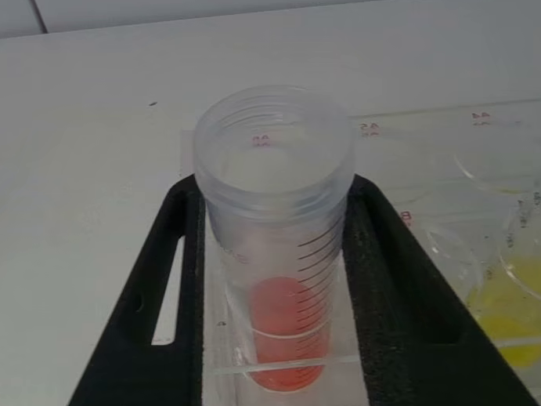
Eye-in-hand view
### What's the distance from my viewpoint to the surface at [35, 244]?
~23.3 cm

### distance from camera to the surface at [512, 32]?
~32.3 cm

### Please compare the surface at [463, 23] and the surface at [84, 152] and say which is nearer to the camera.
The surface at [84, 152]

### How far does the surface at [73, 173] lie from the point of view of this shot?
~25.8 cm

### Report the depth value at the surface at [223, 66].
~30.6 cm

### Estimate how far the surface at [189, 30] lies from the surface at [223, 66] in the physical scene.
~4.1 cm

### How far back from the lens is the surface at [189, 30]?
~32.4 cm

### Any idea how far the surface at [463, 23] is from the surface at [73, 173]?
~25.4 cm

